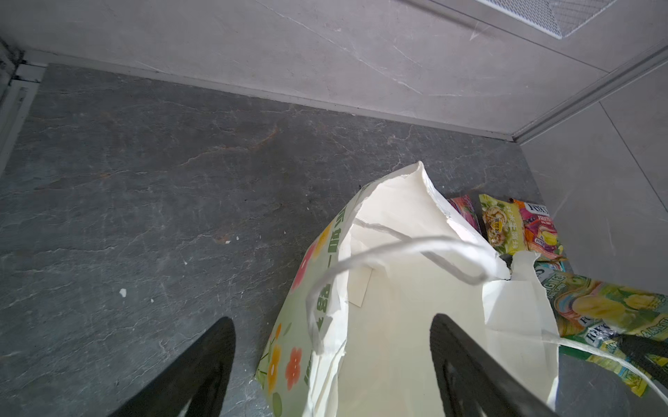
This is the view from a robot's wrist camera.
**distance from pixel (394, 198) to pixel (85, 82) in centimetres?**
~50.4 centimeters

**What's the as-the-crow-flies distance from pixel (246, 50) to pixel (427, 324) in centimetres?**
~48.4 centimeters

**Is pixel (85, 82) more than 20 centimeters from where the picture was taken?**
yes

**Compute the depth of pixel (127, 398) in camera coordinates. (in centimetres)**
~26.5 centimeters

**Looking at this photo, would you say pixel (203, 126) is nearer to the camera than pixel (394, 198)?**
no

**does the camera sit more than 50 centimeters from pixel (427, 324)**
no

